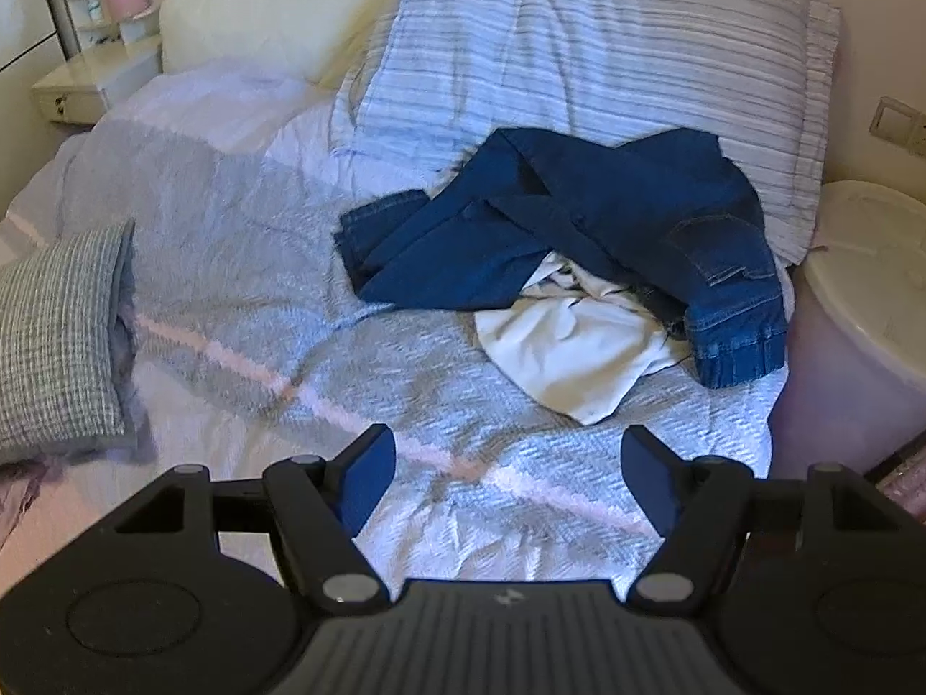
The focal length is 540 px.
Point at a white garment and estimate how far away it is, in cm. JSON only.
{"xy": [576, 360], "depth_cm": 59.2}
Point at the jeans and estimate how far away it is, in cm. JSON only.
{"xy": [576, 213], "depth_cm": 68.0}
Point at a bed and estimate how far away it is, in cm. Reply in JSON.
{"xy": [247, 249], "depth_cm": 72.1}
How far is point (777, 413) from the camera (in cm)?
90.5
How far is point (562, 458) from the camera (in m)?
0.525
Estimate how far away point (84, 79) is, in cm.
112.7
